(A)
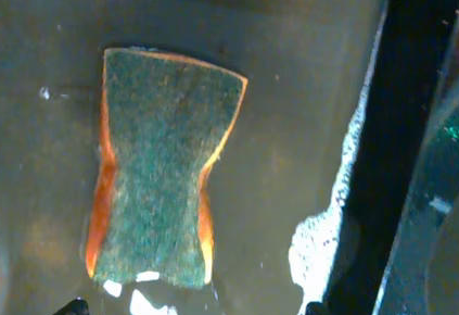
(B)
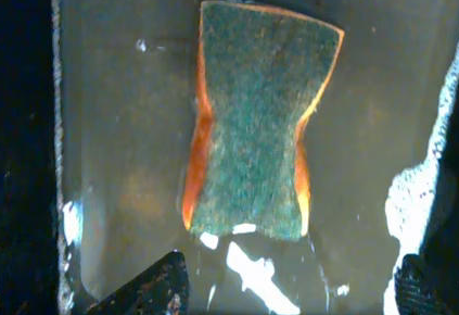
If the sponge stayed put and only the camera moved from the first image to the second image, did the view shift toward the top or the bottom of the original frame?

the bottom

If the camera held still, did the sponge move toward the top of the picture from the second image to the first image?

no

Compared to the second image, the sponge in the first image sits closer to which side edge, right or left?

left

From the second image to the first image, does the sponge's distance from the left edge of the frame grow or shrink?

shrink

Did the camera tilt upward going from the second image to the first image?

yes

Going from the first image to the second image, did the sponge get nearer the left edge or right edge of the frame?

right edge

